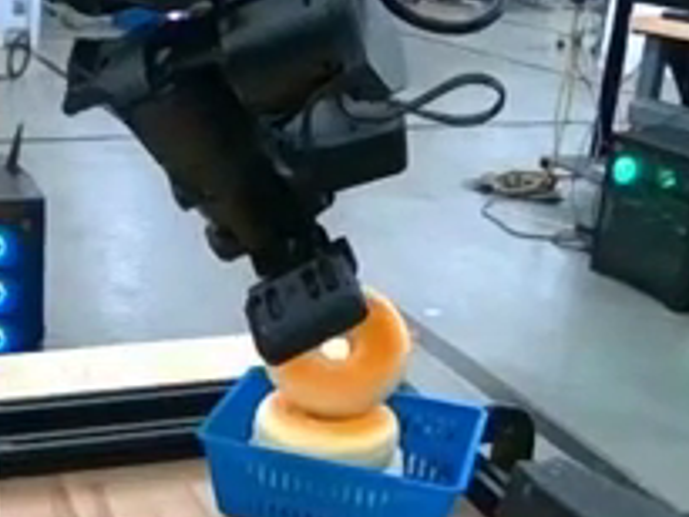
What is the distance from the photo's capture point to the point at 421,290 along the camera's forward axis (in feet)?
11.77

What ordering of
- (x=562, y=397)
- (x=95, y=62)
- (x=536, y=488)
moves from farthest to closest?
(x=562, y=397) > (x=95, y=62) > (x=536, y=488)

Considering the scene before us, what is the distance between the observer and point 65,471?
0.68 m

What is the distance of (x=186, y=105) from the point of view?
49.9 cm

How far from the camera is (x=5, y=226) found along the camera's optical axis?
8.285ft

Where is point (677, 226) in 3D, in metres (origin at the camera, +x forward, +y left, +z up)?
(3.595, -1.000, 0.093)

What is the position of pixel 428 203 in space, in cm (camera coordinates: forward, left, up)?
(453.6, -31.4, 21.9)

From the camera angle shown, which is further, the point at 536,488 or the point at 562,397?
the point at 562,397

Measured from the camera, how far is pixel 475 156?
5.26m

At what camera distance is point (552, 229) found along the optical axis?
434.4cm

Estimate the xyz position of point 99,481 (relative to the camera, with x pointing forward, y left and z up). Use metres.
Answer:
(0.670, 0.156, -0.141)

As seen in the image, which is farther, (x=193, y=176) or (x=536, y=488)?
(x=193, y=176)

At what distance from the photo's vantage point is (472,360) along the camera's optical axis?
3.07 metres

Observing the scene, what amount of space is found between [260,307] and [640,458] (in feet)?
7.39

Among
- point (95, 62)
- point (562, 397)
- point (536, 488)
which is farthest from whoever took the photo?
point (562, 397)

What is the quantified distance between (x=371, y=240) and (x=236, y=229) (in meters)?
3.54

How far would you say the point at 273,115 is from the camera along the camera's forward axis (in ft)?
1.66

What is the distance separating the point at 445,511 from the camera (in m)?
0.61

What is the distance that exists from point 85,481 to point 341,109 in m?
0.30

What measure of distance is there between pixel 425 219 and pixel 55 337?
1.84 meters

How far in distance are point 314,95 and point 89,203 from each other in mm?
3705

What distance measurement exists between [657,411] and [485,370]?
1.419 feet
